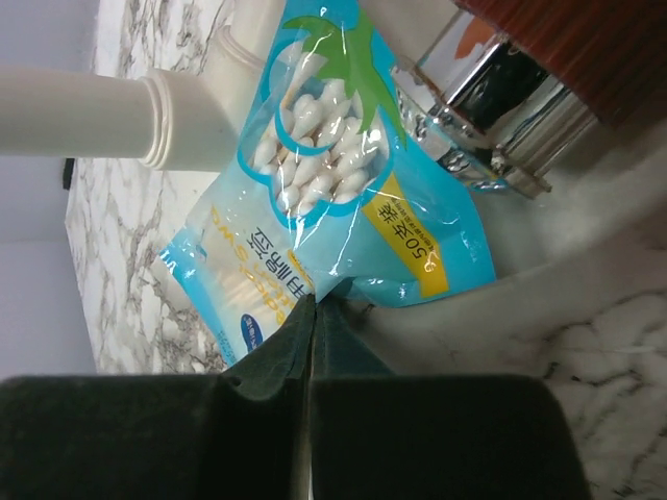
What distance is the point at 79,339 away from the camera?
0.57m

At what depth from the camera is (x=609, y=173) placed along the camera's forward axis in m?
0.08

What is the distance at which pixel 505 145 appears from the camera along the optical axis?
0.08 m

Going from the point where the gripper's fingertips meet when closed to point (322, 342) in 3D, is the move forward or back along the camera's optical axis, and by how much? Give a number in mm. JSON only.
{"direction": "back", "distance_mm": 50}

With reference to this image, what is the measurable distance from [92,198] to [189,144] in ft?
1.20

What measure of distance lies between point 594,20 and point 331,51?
0.226 feet

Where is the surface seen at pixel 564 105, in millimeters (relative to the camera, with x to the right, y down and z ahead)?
(39, -25, 69)

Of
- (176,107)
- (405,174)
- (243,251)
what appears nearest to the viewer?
(405,174)

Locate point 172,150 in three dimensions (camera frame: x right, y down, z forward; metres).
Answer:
(-0.054, -0.033, 0.134)

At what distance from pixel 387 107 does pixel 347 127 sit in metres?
0.01

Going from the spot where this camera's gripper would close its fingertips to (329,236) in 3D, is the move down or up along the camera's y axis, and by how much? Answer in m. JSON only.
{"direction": "up", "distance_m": 0.024}

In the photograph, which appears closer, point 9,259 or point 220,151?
point 220,151

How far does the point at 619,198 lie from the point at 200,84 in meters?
0.12

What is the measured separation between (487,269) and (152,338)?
0.30 meters

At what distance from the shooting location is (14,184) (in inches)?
19.70

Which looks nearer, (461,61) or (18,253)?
(461,61)

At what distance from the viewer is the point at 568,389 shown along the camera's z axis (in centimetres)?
9.3

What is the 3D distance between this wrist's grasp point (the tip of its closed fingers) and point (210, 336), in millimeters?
117

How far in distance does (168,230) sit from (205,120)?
0.512 ft

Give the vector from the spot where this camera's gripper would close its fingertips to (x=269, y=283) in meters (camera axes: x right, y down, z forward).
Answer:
(-0.019, -0.008, 0.006)

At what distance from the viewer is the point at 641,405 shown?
8.3 cm

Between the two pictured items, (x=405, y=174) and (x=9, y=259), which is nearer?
(x=405, y=174)

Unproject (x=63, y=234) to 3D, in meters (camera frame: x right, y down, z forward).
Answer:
(-0.418, -0.027, 0.620)

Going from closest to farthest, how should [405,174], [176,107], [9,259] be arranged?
[405,174] → [176,107] → [9,259]

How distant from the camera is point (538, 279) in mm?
96

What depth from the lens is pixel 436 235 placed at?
10.7 centimetres

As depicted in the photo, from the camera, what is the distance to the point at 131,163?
0.32m
